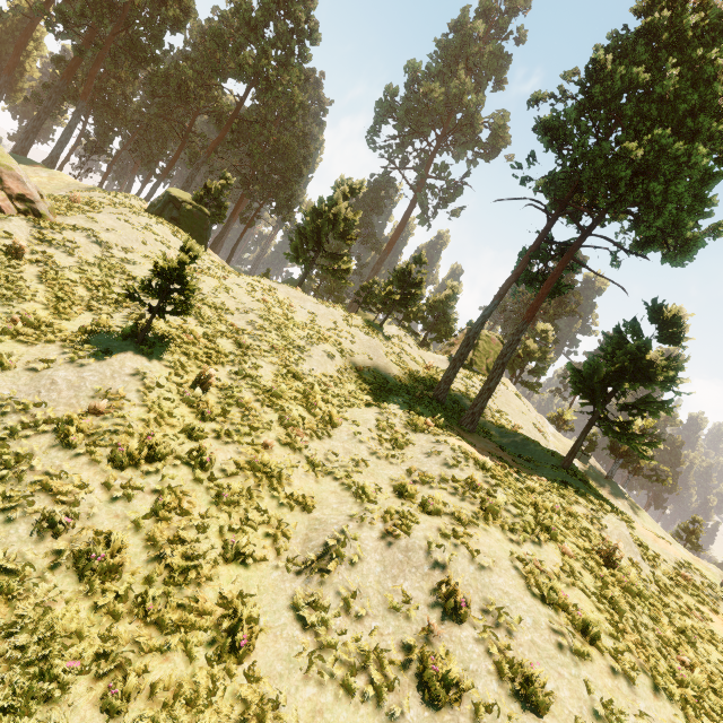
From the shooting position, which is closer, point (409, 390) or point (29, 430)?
point (29, 430)

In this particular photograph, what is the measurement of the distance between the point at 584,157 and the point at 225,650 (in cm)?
2240

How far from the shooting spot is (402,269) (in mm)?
26016

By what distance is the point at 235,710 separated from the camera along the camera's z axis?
4934 millimetres

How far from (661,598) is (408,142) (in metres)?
66.5

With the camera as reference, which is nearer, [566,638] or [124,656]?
[124,656]

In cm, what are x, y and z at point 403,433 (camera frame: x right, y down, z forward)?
(153, 259, 1303)

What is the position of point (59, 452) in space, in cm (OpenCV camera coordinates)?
(-638, 192, 764)

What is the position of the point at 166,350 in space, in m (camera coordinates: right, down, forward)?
(-6.33, -0.35, 11.75)

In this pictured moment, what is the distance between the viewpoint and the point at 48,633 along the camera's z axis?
5.02 metres

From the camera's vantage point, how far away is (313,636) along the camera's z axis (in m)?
6.06

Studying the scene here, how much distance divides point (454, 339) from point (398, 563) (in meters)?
26.8

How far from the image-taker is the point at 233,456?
9266 millimetres

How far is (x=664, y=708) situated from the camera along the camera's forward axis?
21.1ft

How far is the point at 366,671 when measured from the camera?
5828mm

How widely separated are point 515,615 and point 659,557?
11.2 m

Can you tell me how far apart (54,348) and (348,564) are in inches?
398

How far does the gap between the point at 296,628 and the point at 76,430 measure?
21.2ft

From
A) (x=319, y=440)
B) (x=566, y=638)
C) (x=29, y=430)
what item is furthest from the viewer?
(x=319, y=440)

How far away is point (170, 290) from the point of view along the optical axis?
37.6 feet

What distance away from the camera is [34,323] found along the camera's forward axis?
1118 centimetres

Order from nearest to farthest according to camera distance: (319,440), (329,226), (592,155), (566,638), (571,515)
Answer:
(566,638) → (319,440) → (571,515) → (592,155) → (329,226)
